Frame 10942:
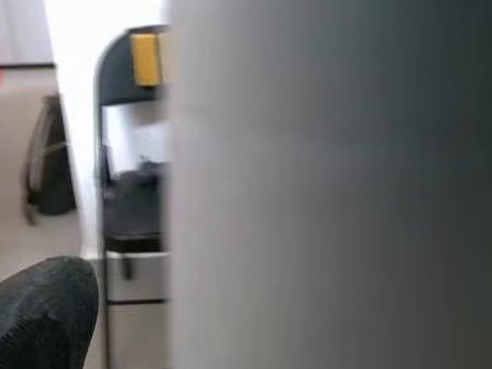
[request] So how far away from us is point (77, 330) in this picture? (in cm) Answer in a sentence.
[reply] From the lens, point (77, 330) is about 7.6 cm away.
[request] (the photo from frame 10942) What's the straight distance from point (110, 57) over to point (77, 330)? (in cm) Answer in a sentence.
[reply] The vector from point (110, 57) to point (77, 330) has a length of 99.7 cm.
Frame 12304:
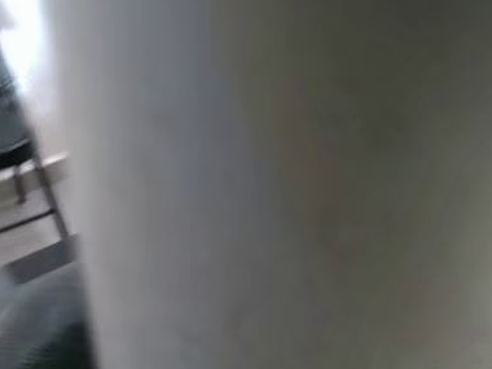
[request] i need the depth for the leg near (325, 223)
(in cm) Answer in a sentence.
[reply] The camera is separated from the leg near (325, 223) by 4.8 cm.
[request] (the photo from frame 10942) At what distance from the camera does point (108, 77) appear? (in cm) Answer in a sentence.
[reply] The camera sees point (108, 77) at a depth of 102.4 cm.
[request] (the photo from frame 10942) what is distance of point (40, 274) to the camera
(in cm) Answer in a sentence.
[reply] The scene depth at point (40, 274) is 8.4 cm.
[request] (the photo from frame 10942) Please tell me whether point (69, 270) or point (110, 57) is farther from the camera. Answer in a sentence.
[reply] Of point (69, 270) and point (110, 57), the more distant from the viewpoint is point (110, 57).
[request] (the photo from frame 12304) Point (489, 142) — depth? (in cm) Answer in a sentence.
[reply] Seen from the camera, point (489, 142) lies at a depth of 4.5 cm.
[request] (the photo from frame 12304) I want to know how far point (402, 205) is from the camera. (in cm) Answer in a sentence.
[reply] Along the camera's viewing axis, point (402, 205) is 4.7 cm out.
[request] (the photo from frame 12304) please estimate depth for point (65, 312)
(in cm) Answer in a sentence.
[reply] The camera sees point (65, 312) at a depth of 6.5 cm.
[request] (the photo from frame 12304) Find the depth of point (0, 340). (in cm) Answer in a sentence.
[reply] The picture puts point (0, 340) at a depth of 6.2 cm.
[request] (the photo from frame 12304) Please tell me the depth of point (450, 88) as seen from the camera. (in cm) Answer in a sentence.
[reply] Relative to the camera, point (450, 88) sits at a depth of 4.3 cm.
